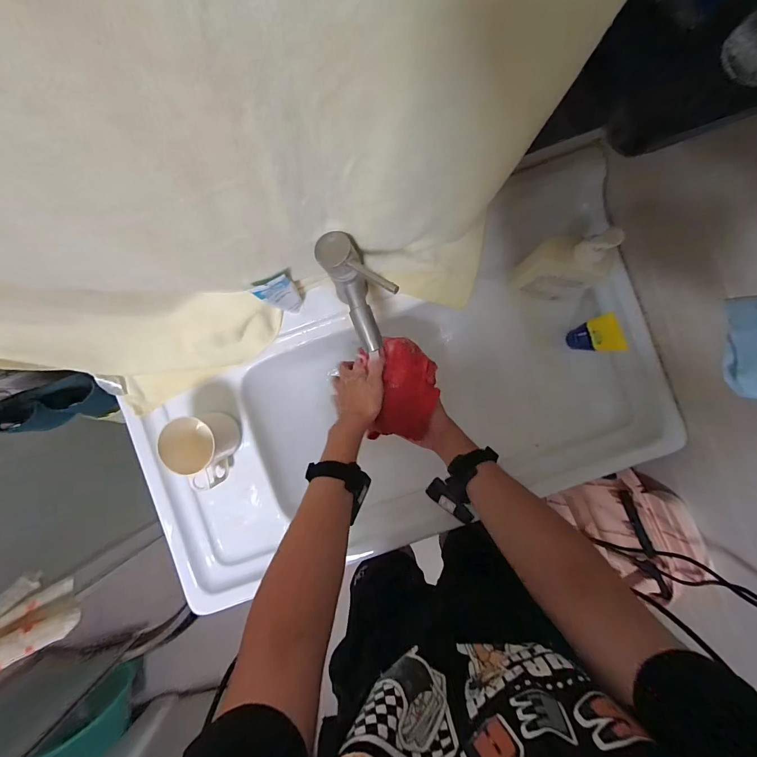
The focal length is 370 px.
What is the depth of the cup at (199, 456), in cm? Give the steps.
Opposite edges: (157, 443), (240, 443)
Real size ≈ 12.7 cm
Size in pixels = 240 − 157 = 83 px
Distance from the camera = focal length × real size ÷ size in pixels = 370 × 12.7 ÷ 83 = 56.6 cm
